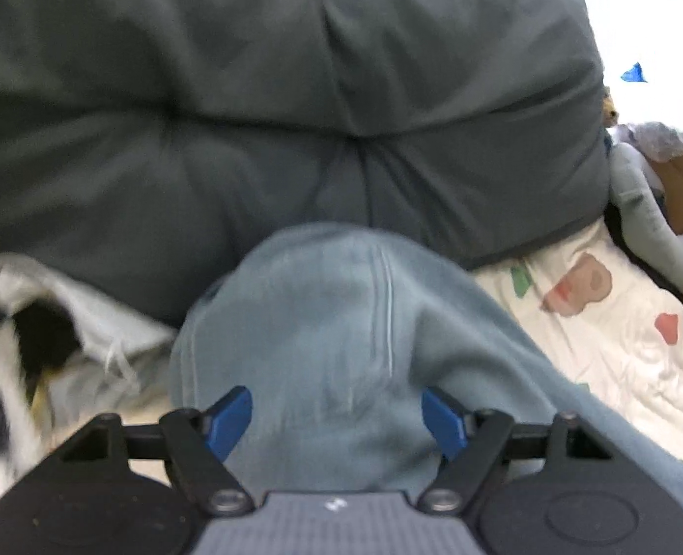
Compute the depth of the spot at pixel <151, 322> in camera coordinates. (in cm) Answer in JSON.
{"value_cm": 29.8}
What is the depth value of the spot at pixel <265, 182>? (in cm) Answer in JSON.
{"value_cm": 29.9}
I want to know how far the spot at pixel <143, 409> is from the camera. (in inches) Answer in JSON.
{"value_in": 9.8}
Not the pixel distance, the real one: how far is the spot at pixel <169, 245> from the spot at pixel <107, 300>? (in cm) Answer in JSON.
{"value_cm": 7.2}
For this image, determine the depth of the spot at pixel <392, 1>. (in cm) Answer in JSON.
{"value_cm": 25.2}
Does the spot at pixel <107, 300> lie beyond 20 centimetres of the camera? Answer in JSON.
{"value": true}
